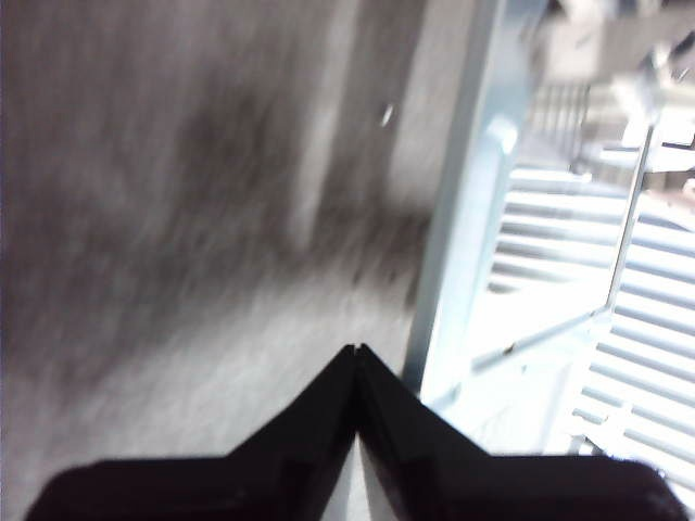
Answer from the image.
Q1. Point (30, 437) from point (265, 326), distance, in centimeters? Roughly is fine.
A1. 6 centimeters

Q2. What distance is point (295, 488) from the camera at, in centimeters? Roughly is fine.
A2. 6 centimeters

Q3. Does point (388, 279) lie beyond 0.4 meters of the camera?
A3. no

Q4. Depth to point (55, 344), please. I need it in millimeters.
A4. 100 millimeters

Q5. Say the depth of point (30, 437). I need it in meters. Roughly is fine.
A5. 0.10 meters

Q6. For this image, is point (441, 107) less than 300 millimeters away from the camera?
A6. yes

